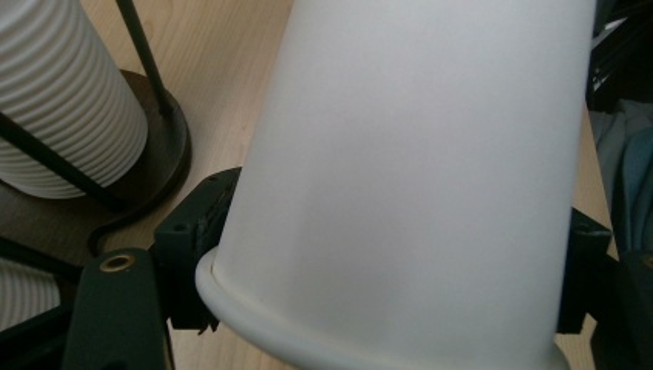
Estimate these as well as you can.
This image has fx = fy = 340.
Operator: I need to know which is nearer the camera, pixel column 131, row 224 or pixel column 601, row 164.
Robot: Pixel column 131, row 224.
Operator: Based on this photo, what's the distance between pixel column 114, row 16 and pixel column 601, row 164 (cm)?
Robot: 39.4 cm.
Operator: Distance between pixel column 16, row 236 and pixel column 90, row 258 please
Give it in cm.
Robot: 3.7 cm.
